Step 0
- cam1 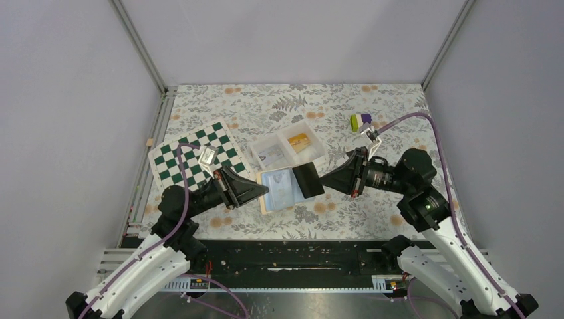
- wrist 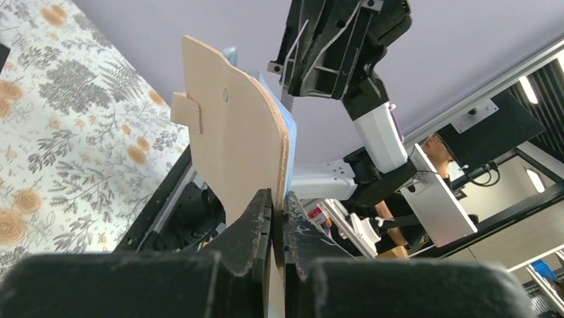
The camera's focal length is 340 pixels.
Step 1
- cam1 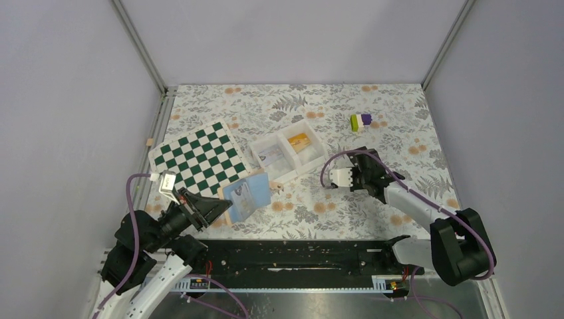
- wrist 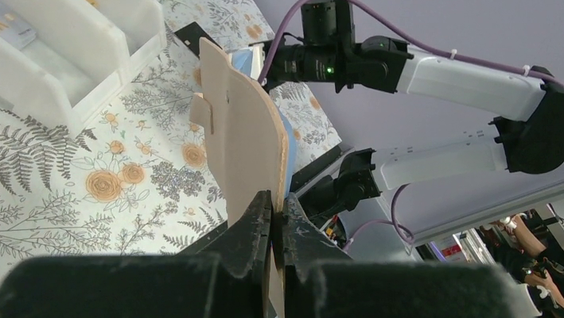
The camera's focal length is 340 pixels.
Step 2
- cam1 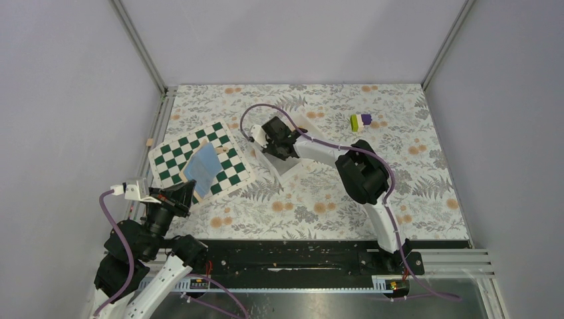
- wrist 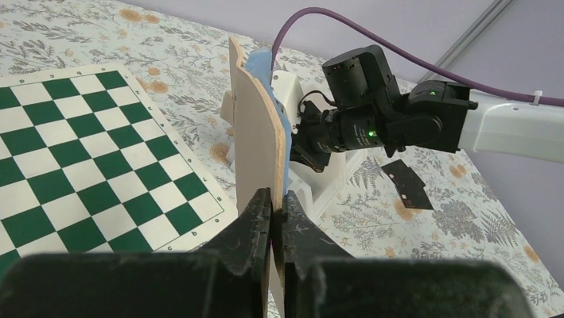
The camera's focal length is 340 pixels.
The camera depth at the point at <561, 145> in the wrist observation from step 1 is 45 centimeters.
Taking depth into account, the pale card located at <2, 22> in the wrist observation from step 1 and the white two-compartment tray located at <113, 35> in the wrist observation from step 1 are 12 centimeters apart.
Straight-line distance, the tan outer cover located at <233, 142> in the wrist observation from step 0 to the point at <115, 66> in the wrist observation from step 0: 65 centimeters.
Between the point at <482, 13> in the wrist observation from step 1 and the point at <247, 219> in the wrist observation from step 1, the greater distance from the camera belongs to the point at <482, 13> in the wrist observation from step 1.
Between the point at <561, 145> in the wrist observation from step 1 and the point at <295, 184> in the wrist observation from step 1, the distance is 42 centimeters.
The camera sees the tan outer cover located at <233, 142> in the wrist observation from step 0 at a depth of 17 centimeters.
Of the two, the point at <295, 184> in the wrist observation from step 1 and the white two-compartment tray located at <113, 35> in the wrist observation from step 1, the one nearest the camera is the white two-compartment tray located at <113, 35> in the wrist observation from step 1.
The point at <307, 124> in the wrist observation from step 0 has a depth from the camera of 85 centimeters.
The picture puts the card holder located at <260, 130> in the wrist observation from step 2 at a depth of 14 centimeters.
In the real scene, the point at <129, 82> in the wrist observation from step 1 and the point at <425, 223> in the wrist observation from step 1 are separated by 78 centimeters, point to point.
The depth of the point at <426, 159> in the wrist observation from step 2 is 82 centimeters.
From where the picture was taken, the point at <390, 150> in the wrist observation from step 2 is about 42 centimeters away.
